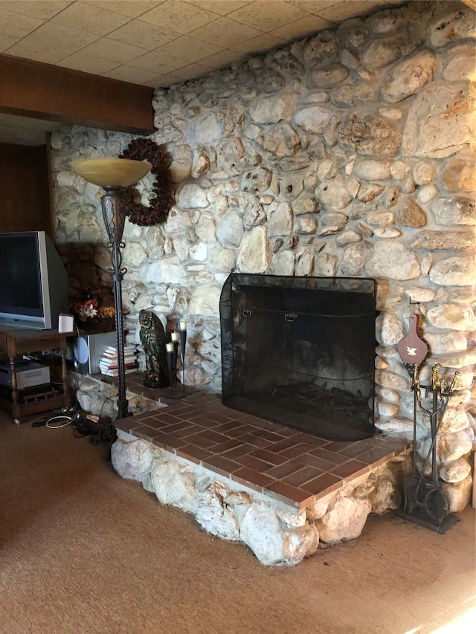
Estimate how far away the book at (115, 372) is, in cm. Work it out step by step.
Edge pixels: (100, 370), (137, 370)
Physical span ≈ 26.3 cm
Span in the image = 137 − 100 = 37 px
Focal length ≈ 510 px
Distance = focal length × physical span ÷ span in the image = 510 × 26.3 ÷ 37 = 362.5 cm
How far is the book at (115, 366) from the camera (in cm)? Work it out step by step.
Edge pixels: (99, 365), (137, 366)
Physical span ≈ 27.5 cm
Span in the image = √((137 − 99)² + (366 − 365)²) = 38 px
Distance = focal length × physical span ÷ span in the image = 510 × 27.5 ÷ 38 = 369.1 cm
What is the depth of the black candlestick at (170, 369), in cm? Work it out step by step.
Edge pixels: (170, 342), (170, 390)
Physical span ≈ 29.1 cm
Span in the image = 390 − 342 = 48 px
Distance = focal length × physical span ÷ span in the image = 510 × 29.1 ÷ 48 = 309.2 cm
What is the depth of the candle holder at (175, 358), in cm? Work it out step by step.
Edge pixels: (175, 331), (174, 387)
Physical span ≈ 34.6 cm
Span in the image = √((175 − 174)² + (387 − 331)²) = 56 px
Distance = focal length × physical span ÷ span in the image = 510 × 34.6 ÷ 56 = 315.1 cm
